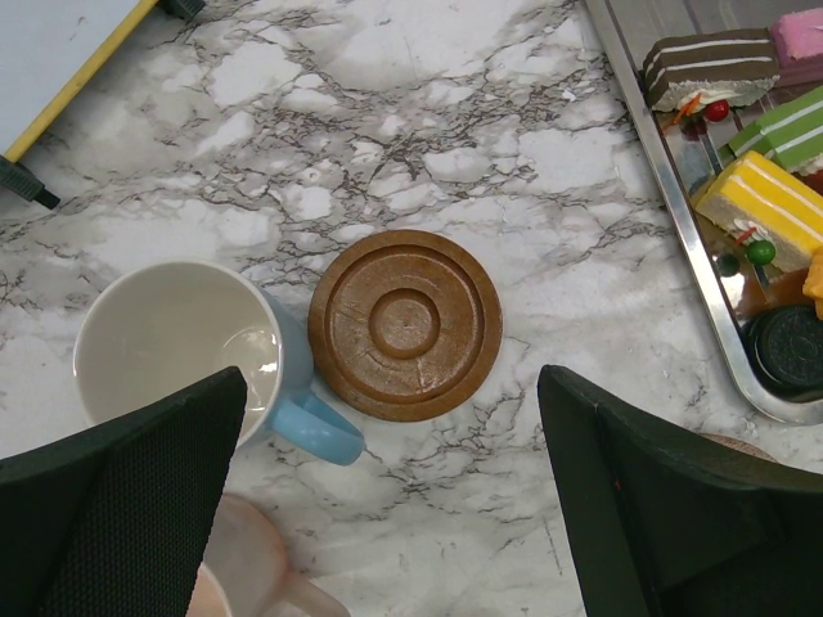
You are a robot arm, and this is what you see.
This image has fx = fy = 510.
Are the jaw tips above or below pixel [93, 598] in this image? In the image, the jaw tips are above pixel [93, 598].
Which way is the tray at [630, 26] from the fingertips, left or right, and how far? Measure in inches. 5.7in right, approximately.
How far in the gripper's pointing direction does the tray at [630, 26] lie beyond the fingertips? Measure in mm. Close to 260mm.
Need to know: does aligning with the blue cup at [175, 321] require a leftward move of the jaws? Yes.
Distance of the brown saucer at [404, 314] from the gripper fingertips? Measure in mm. About 141mm.
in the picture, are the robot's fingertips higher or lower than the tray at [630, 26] The robot's fingertips are lower in the picture.
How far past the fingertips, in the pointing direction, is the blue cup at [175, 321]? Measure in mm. About 70mm along the axis.
